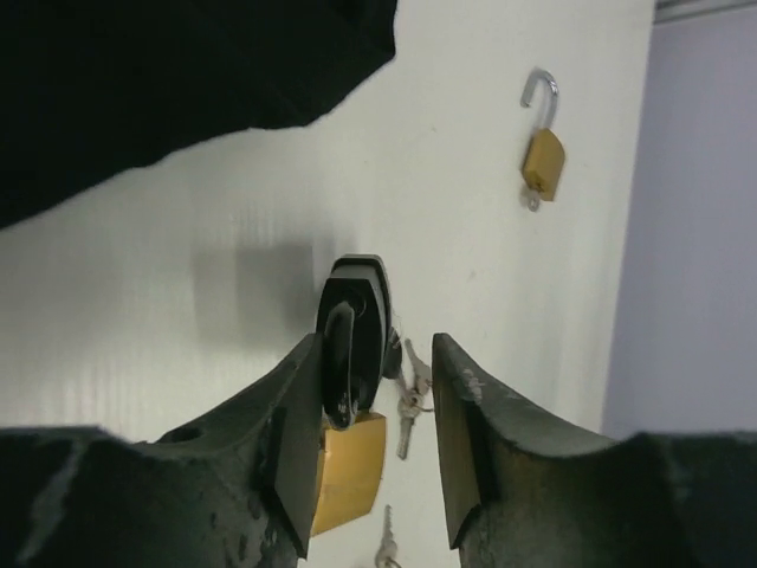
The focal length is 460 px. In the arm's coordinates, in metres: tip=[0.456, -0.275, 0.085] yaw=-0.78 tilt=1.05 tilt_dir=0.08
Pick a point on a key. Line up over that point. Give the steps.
Key: pixel (387, 549)
Where the gripper would land: (353, 336)
Error right in the picture: about 0.092 m
Error up in the picture: about -0.174 m
Picture right, in the arm's axes = (cos(yaw), sin(yaw)) = (cos(-0.78), sin(-0.78)) = (0.711, -0.703)
Picture up, in the arm's axes = (-sin(yaw), cos(yaw)) = (0.703, 0.711)
Move = error right * picture right + error up * picture up = 0.092 * (0.711, -0.703) + (-0.174) * (0.703, 0.711) = (-0.057, -0.188) m
New position = tip + move = (0.456, -0.275) + (-0.057, -0.188) = (0.399, -0.463) m
Distance to move = sqrt((-0.057)^2 + (-0.188)^2) = 0.196 m
Lined up before the move (within 0.02 m)? 0.196 >= 0.02, so no
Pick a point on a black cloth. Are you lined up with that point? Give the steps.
Black cloth: pixel (114, 83)
Where the gripper would land: (353, 336)
Error right in the picture: about -0.060 m
Error up in the picture: about 0.075 m
Picture right, in the arm's axes = (cos(yaw), sin(yaw)) = (cos(-0.78), sin(-0.78)) = (0.711, -0.703)
Picture up, in the arm's axes = (-sin(yaw), cos(yaw)) = (0.703, 0.711)
Move = error right * picture right + error up * picture up = -0.060 * (0.711, -0.703) + 0.075 * (0.703, 0.711) = (0.010, 0.096) m
New position = tip + move = (0.456, -0.275) + (0.010, 0.096) = (0.466, -0.179) m
Distance to move = sqrt(0.010^2 + 0.096^2) = 0.097 m
Lined up (within 0.02 m)? 0.097 >= 0.02, so no
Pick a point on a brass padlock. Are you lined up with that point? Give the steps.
Brass padlock: pixel (545, 156)
Where the gripper would land: (353, 336)
Error right in the picture: about 0.251 m
Error up in the picture: about 0.081 m
Picture right, in the arm's axes = (cos(yaw), sin(yaw)) = (cos(-0.78), sin(-0.78)) = (0.711, -0.703)
Picture up, in the arm's axes = (-sin(yaw), cos(yaw)) = (0.703, 0.711)
Move = error right * picture right + error up * picture up = 0.251 * (0.711, -0.703) + 0.081 * (0.703, 0.711) = (0.235, -0.119) m
New position = tip + move = (0.456, -0.275) + (0.235, -0.119) = (0.691, -0.394) m
Distance to move = sqrt(0.235^2 + (-0.119)^2) = 0.263 m
Lined up (within 0.02 m)? 0.263 >= 0.02, so no
